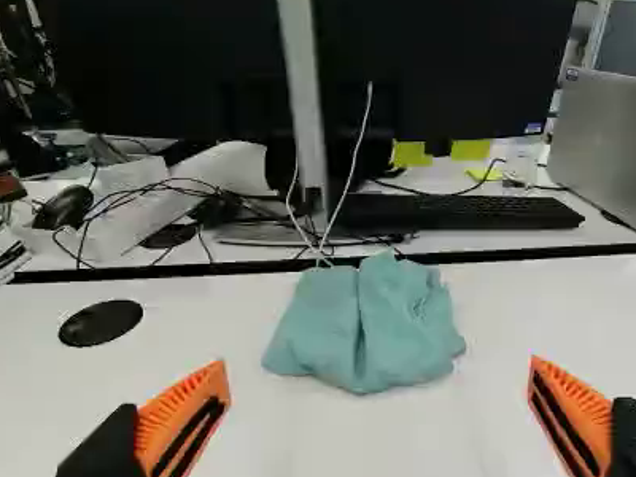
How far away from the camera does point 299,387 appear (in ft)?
1.227

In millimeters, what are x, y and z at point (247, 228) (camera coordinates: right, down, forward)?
(-117, -15, 682)

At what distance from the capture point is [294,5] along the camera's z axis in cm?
46.9

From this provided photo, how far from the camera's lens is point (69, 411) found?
0.376m

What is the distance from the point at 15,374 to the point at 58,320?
0.295 ft

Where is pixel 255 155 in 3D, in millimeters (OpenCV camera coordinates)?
(-107, -145, 727)

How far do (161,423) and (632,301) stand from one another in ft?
1.821

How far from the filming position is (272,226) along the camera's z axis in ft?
2.207

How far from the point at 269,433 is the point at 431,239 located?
410 millimetres

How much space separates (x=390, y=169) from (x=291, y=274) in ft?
1.475

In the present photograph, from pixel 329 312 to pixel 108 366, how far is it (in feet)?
0.788

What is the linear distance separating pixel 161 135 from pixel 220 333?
0.378 meters

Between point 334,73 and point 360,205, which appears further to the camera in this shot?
point 360,205

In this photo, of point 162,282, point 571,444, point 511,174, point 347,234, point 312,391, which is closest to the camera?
point 571,444

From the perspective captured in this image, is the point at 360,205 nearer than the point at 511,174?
Yes

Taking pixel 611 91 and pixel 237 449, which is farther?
pixel 611 91

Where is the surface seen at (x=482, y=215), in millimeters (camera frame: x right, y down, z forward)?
(279, -40, 622)

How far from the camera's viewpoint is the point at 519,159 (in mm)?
727

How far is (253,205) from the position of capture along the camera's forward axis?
2.499 feet

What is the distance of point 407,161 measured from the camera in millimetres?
704

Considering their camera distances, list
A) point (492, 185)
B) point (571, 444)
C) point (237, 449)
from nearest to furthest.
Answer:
point (571, 444)
point (237, 449)
point (492, 185)

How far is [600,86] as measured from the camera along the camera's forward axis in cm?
64.4

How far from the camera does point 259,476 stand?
0.968 ft
